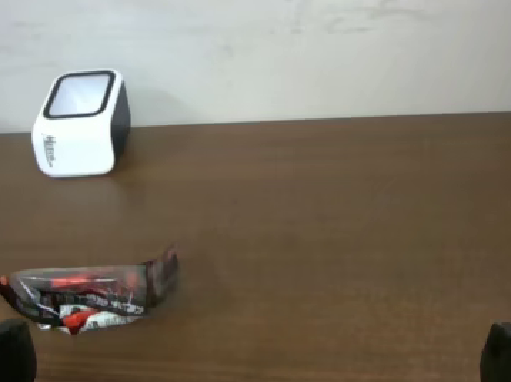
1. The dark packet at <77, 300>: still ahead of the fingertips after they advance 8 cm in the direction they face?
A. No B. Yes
B
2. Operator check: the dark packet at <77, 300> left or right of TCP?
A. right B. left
B
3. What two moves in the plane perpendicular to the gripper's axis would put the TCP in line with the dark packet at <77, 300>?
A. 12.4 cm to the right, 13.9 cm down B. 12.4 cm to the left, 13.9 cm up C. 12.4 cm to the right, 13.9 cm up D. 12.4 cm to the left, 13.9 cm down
D
